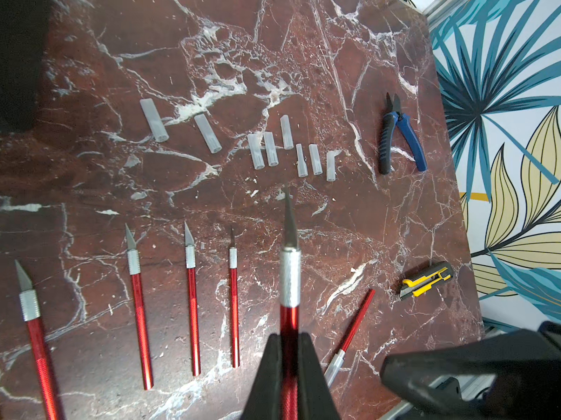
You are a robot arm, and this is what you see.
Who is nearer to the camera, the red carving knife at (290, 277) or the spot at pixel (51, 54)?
red carving knife at (290, 277)
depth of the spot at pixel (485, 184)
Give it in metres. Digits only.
0.527
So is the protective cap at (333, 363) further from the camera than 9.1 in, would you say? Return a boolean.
true
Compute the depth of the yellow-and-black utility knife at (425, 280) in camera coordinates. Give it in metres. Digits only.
0.393
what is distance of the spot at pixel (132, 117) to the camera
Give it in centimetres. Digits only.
23.5
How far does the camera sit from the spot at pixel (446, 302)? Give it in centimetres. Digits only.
44.3
